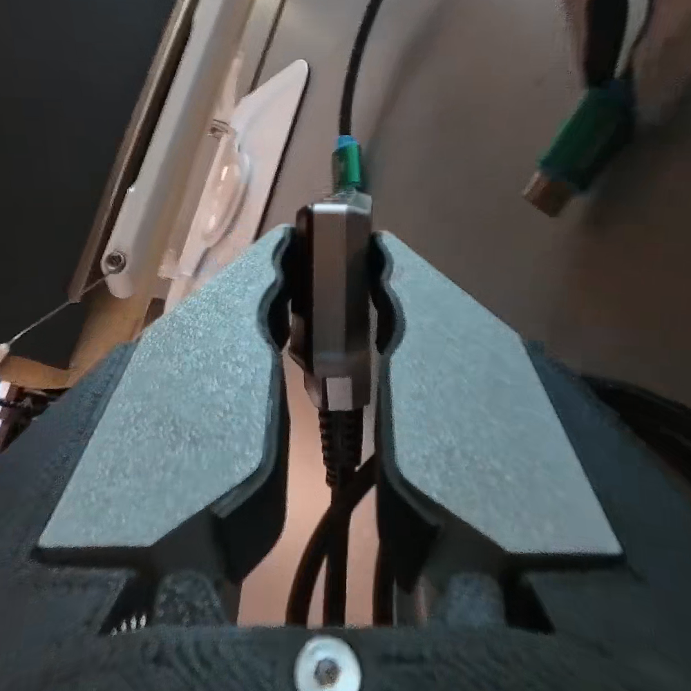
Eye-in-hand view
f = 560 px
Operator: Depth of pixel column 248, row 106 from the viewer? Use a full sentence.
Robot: The distance from the camera to pixel column 248, row 106 comes out to 0.490m.
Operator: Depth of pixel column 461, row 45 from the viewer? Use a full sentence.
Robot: The distance from the camera to pixel column 461, row 45 comes out to 0.249m.
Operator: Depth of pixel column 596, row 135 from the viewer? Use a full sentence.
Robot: The distance from the camera to pixel column 596, row 135 comes out to 0.156m.
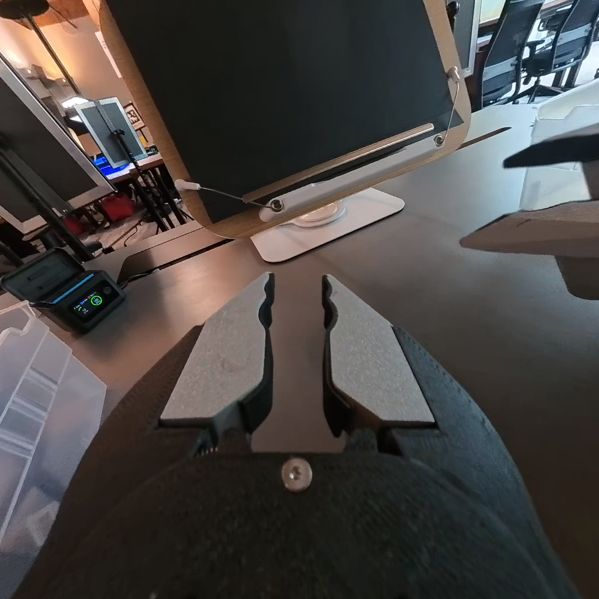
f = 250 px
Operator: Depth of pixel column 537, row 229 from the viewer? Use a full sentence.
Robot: The distance from the camera to pixel column 537, row 229 comes out to 0.121m.
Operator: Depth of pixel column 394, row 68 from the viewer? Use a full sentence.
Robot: The distance from the camera to pixel column 394, row 68 comes out to 0.256m.
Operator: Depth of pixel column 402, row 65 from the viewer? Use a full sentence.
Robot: The distance from the camera to pixel column 402, row 65 comes out to 0.257m.
